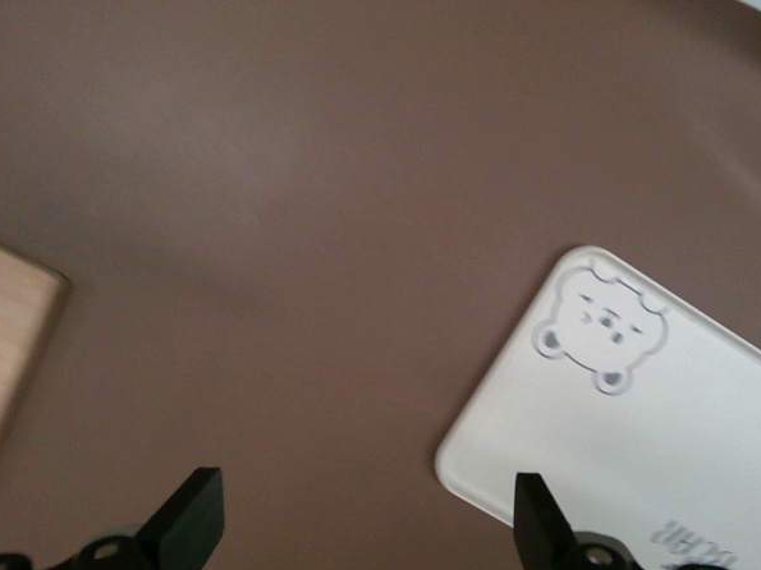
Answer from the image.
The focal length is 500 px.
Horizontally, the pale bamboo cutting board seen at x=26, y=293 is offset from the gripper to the left.
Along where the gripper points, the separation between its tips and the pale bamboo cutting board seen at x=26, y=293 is 27 cm.
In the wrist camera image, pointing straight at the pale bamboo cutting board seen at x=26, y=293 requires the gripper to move up.
